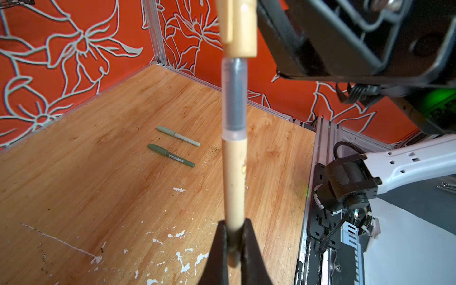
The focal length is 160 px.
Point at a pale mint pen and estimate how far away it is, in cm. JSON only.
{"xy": [162, 129], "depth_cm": 48.0}
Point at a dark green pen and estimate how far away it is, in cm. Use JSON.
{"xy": [157, 149], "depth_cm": 43.6}
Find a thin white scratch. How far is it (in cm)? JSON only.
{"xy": [97, 258], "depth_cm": 29.1}
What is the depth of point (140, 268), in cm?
29.0
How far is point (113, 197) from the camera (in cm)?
35.5
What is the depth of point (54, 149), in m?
0.41
